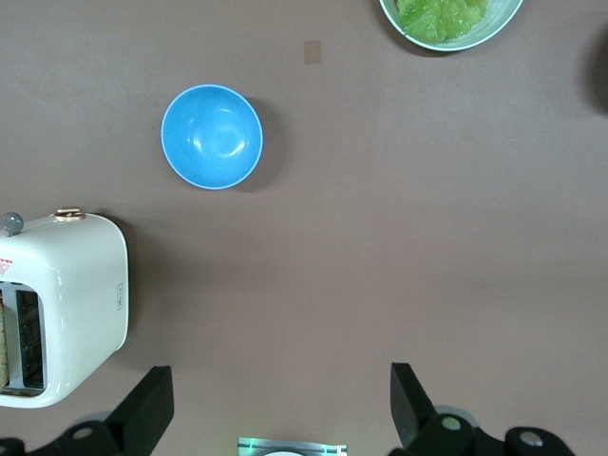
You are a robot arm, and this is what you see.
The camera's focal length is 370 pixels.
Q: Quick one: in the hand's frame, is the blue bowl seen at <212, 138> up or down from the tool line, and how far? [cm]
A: up by 16.5cm
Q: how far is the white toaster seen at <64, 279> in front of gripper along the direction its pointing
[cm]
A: approx. 26.3cm
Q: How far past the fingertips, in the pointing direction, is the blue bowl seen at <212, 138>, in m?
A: approx. 0.380m
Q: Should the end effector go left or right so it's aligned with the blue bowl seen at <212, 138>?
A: left
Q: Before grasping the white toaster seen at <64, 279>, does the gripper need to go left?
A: yes
